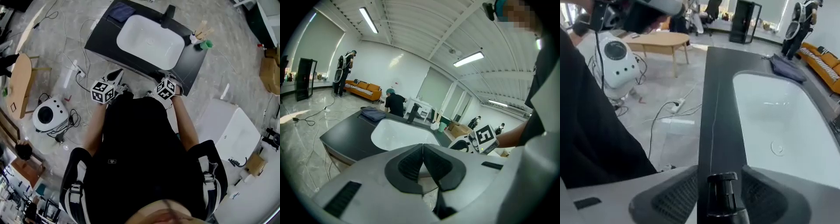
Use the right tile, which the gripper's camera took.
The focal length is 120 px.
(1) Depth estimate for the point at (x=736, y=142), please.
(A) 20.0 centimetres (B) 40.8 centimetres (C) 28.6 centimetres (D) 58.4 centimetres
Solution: A
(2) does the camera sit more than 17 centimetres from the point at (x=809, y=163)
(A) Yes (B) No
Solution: A
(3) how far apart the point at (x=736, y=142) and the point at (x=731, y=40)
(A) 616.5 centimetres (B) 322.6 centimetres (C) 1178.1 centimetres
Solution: B
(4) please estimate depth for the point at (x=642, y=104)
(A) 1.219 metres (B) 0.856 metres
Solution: A
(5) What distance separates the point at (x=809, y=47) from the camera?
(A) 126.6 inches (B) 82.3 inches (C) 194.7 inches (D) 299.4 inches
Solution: B
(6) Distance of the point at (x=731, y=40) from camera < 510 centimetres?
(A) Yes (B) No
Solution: A
